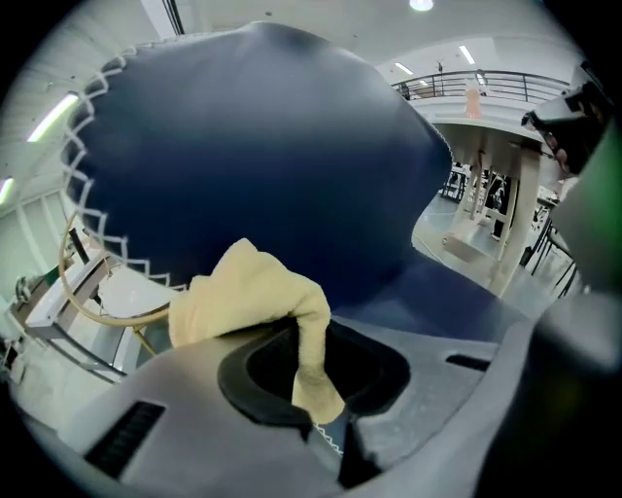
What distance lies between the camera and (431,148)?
0.21 meters
